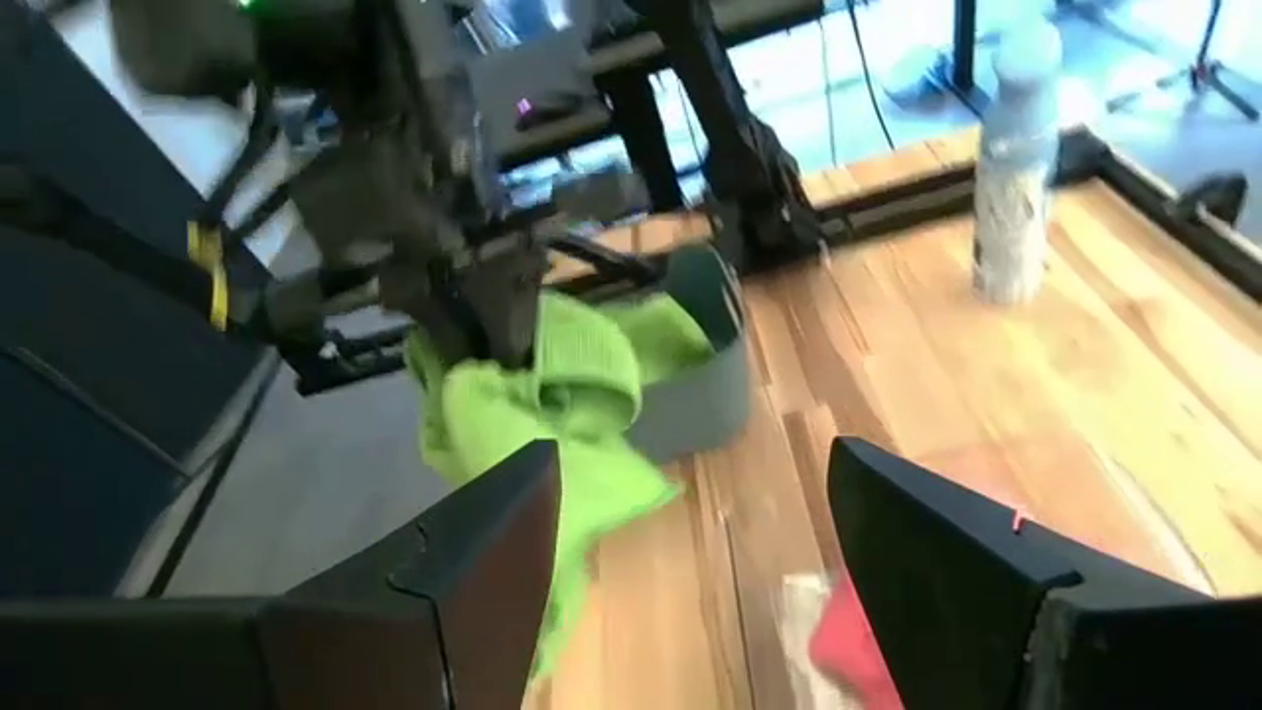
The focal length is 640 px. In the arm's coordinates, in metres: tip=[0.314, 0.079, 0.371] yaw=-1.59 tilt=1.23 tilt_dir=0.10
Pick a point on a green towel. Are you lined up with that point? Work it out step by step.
Green towel: pixel (559, 395)
Spot straight below the gripper: below the image
Gap right in the image ~ -0.094 m
Gap up in the image ~ 0.160 m
Image right, in the arm's axes = (cos(yaw), sin(yaw)) = (cos(-1.59), sin(-1.59)) = (-0.019, -1.000)
Image up, in the arm's axes = (-sin(yaw), cos(yaw)) = (1.000, -0.019)
Move = gap right * image right + gap up * image up = -0.094 * (-0.019, -1.000) + 0.160 * (1.000, -0.019) = (0.162, 0.091) m
Target = tip + move = (0.314, 0.079) + (0.162, 0.091) = (0.476, 0.170) m
Length of the move = sqrt(0.162**2 + 0.091**2) = 0.186 m
Lined up (within 0.02 m)? 0.186 >= 0.02, so no
